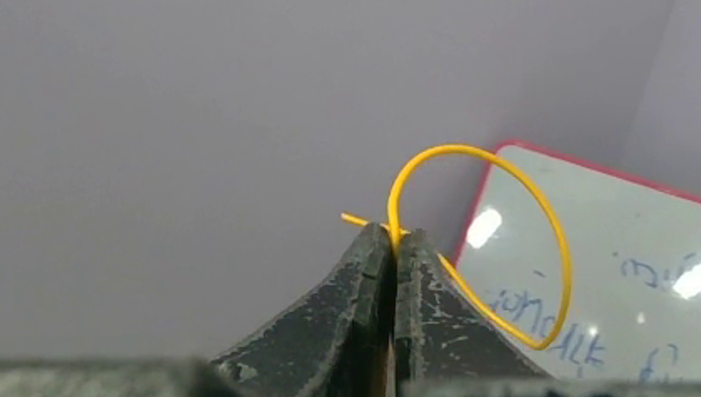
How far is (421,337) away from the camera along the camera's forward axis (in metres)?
0.088

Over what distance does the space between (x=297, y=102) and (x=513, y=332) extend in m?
0.367

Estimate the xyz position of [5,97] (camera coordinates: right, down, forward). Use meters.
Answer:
(-0.255, -0.076, 0.560)

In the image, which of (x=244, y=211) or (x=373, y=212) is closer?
(x=244, y=211)

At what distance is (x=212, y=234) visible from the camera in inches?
28.70

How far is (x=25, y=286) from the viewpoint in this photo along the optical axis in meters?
0.657

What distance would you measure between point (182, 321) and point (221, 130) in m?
0.220

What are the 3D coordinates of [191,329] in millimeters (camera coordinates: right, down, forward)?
(-163, 135, 781)

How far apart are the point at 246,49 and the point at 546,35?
36.3cm

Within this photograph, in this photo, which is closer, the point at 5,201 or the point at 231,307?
the point at 5,201

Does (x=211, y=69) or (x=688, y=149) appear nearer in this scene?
(x=211, y=69)

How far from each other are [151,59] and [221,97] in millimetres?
74

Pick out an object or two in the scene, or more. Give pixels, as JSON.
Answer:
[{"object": "yellow cable", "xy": [473, 150]}]

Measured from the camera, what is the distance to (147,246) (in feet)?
2.287

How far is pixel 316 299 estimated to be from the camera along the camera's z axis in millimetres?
102

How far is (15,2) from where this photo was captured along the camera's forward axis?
0.526 m

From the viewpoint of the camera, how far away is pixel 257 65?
0.650 meters

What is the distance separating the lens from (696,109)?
0.879 m
